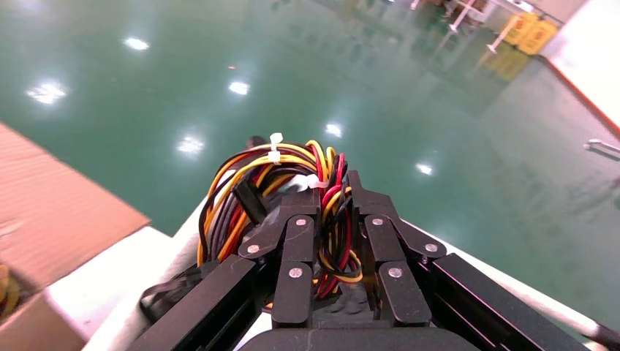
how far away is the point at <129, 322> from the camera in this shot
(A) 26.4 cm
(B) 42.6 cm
(A) 26.4 cm
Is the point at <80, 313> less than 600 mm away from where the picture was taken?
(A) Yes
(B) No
(A) Yes
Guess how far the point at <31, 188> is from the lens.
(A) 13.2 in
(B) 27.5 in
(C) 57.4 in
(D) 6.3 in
(A) 13.2 in
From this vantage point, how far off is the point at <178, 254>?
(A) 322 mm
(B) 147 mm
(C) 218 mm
(A) 322 mm
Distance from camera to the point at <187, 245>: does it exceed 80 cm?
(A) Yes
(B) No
(B) No
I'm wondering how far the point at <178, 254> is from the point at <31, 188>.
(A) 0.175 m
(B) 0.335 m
(A) 0.175 m
